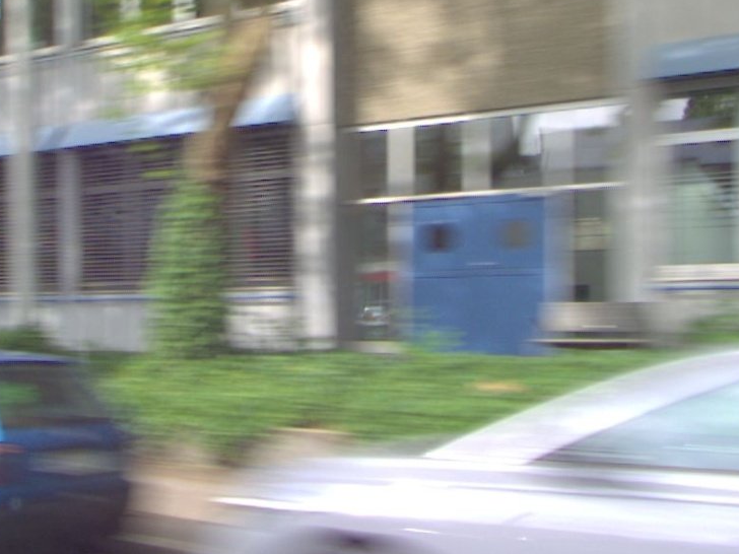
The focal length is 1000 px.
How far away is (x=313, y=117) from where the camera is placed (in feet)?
45.7

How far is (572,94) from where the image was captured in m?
13.2

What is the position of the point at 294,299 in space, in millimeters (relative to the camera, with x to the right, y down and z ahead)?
(-1057, 307, 13865)

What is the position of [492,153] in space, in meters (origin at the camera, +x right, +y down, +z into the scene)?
(1.95, -1.92, 16.88)

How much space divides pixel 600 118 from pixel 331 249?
12.8 feet

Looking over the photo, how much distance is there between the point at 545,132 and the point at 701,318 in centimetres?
408

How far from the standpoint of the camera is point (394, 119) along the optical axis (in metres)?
14.1

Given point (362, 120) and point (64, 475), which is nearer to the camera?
point (64, 475)

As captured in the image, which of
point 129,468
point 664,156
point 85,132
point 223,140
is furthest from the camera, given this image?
point 85,132

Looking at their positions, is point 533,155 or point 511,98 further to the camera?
point 533,155

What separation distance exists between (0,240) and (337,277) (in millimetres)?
9110

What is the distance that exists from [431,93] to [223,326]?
506cm

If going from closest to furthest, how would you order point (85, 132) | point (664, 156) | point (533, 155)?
1. point (664, 156)
2. point (85, 132)
3. point (533, 155)

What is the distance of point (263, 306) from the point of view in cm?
1414

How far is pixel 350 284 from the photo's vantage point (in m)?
14.3

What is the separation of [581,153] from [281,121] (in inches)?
224

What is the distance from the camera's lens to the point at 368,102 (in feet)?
46.7

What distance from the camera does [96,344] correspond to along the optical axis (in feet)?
41.8

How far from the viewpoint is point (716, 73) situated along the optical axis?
11598 millimetres

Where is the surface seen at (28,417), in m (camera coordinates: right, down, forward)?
(-2.01, 0.80, 5.65)

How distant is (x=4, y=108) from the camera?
1612 centimetres

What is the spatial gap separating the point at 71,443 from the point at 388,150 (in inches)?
447
